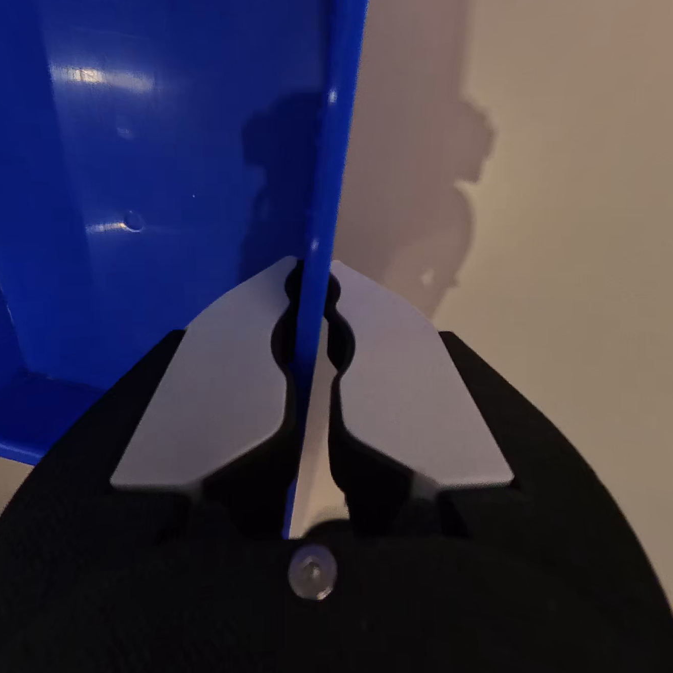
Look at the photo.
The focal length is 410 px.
**Estimate the camera's range to the point at (403, 89). Use mm.**
143

**How far does the camera sit from the point at (0, 332)? Use mm.**
231

**Which is closer: the point at (191, 327), the point at (554, 198)?**
point at (191, 327)

**Seen from the camera, which is farther off, the point at (468, 295) or the point at (281, 112)?**
point at (468, 295)

**what depth is the point at (77, 3) at
Use mm.**
138

